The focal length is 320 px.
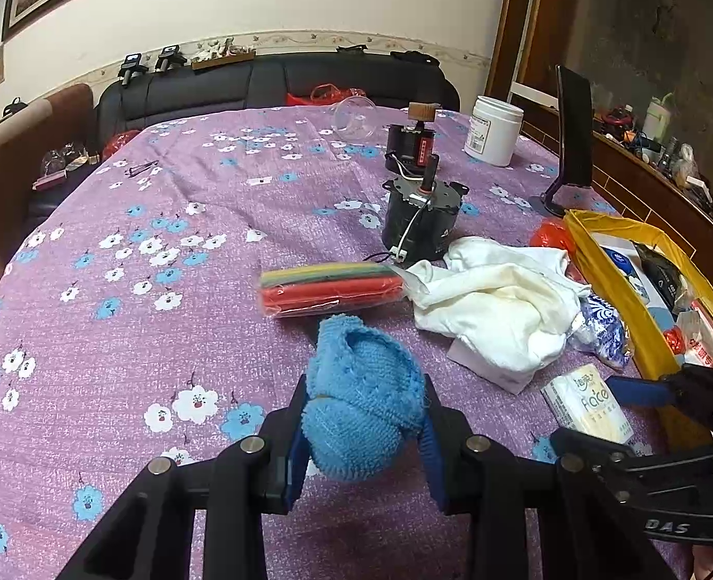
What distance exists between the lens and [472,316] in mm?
162

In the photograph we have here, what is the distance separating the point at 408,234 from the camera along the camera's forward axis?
0.781ft

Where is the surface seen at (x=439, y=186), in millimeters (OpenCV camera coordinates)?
(68, -86, 248)

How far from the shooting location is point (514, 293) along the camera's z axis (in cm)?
16.7

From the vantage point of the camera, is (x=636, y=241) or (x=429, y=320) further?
(x=636, y=241)

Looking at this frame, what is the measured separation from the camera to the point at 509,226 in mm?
318

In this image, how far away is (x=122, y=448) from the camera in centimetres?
11.9

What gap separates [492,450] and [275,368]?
0.423 feet

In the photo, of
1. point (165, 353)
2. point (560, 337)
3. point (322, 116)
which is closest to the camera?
point (560, 337)

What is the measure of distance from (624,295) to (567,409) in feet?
0.47

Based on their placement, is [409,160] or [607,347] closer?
[607,347]

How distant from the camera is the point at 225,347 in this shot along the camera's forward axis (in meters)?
0.18

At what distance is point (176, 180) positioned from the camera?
32.5 cm

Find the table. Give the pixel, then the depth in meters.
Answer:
(123, 314), 0.183 meters

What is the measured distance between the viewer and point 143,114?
1.05 m

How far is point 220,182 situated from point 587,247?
403mm

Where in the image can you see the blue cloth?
(361,397)

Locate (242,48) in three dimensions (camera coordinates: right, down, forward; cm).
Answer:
(-53.4, -111.9, 108.7)

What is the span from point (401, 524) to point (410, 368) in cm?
8.2
